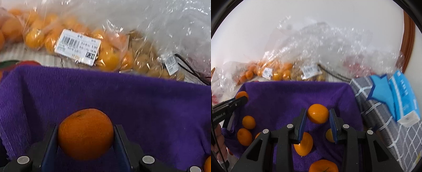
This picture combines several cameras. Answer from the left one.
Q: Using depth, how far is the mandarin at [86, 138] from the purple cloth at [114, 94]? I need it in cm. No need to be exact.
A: They're about 9 centimetres apart.
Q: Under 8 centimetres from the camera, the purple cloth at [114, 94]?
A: no
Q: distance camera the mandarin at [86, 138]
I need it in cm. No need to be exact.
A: It's about 10 centimetres away.
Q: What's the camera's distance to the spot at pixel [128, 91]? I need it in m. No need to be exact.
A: It's about 0.19 metres away.
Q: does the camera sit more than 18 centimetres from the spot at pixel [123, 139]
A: no
